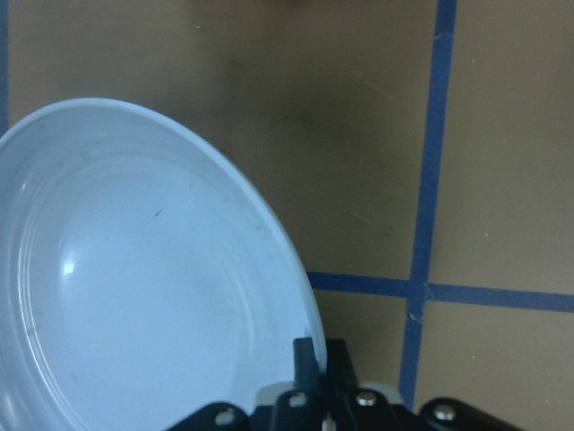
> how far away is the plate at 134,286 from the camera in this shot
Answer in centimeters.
Around 20.8 centimetres
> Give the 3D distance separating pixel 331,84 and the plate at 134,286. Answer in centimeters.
Around 14.5 centimetres
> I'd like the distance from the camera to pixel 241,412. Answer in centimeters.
Around 10.8 centimetres
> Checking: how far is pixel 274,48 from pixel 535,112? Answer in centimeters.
Around 14.2 centimetres
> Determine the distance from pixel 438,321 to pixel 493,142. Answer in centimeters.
Around 10.2 centimetres
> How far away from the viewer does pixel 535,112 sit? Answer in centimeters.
Around 21.9 centimetres
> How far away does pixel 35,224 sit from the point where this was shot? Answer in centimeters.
Around 21.1 centimetres
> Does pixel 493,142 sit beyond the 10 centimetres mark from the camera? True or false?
True
